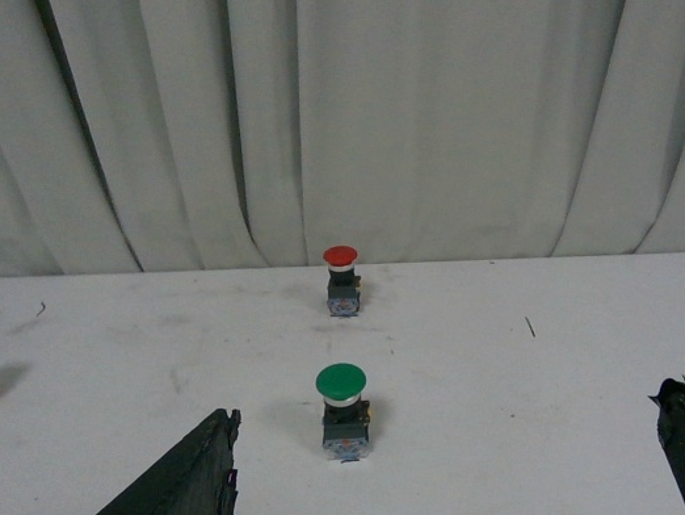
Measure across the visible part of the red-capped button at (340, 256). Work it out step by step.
Actual size ≈ 3.8 cm
Edge pixels: (323, 256), (357, 256)
Apparent size = 357 - 323 = 34 px
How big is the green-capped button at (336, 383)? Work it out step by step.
Actual size ≈ 3.7 cm
Edge pixels: (319, 392), (362, 370)
Apparent size = √((362 - 319)² + (392 - 370)²) = 48 px
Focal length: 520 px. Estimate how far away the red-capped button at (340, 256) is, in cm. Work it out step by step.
Distance from the camera = focal length × actual size / apparent size = 520 × 3.8 / 34 = 58.1 cm
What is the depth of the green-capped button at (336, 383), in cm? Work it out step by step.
Distance from the camera = focal length × actual size / apparent size = 520 × 3.7 / 48 = 40.1 cm
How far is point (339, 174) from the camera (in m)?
0.63
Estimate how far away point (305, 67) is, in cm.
55.1
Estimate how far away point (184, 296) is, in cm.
66.0
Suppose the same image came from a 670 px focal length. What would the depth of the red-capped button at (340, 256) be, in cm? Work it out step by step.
Distance from the camera = focal length × actual size / apparent size = 670 × 3.8 / 34 = 74.9 cm
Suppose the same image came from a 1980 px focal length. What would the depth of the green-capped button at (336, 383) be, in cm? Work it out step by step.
Distance from the camera = focal length × actual size / apparent size = 1980 × 3.7 / 48 = 152.6 cm
